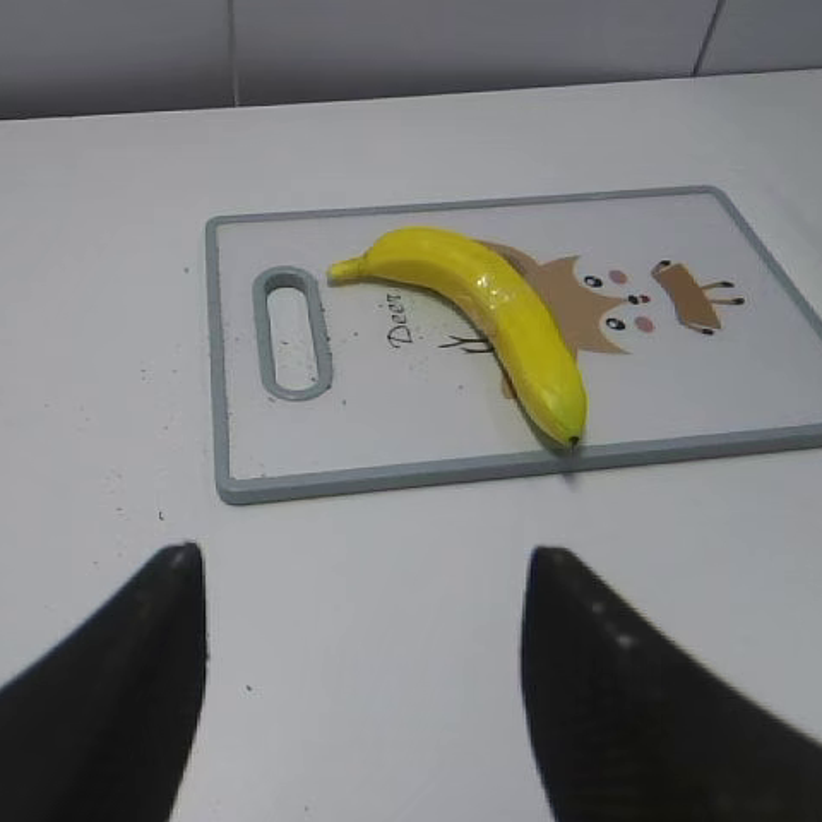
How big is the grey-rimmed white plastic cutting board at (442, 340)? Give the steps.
Physical span ~ 36.3 cm
Opposite edges: (212, 362), (809, 307)
Apparent span = sqrt((809 - 212)**2 + (362 - 307)**2) = 600 px
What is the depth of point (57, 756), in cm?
7.0
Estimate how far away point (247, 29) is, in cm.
65.2
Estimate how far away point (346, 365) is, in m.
0.48
